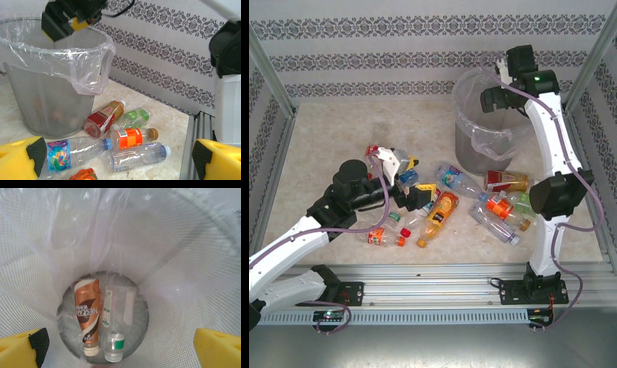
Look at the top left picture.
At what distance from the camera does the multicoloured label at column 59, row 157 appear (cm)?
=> 32 cm
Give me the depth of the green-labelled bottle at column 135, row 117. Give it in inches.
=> 19 in
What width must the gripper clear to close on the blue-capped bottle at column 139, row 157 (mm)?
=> 54 mm
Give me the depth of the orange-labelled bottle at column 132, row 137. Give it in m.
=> 0.42 m
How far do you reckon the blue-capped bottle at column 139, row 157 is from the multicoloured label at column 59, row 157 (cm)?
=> 20 cm
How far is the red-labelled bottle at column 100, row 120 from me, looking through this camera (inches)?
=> 17 in
